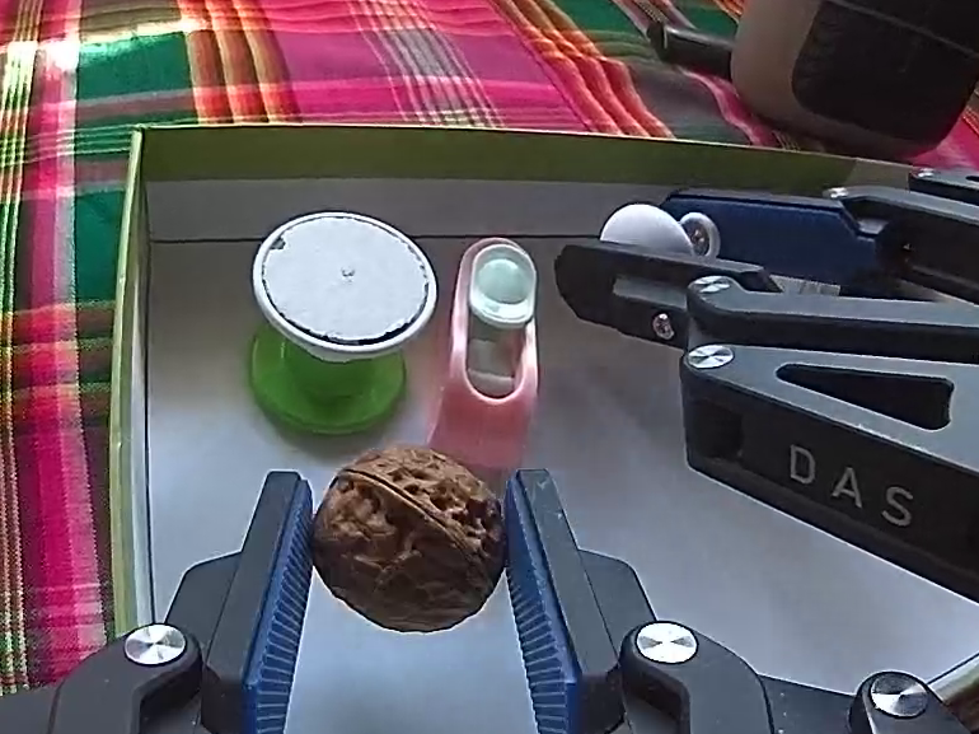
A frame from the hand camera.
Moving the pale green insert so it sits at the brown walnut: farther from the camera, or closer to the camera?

closer

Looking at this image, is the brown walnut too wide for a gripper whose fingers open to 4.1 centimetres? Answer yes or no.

No

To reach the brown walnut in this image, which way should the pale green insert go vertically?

down

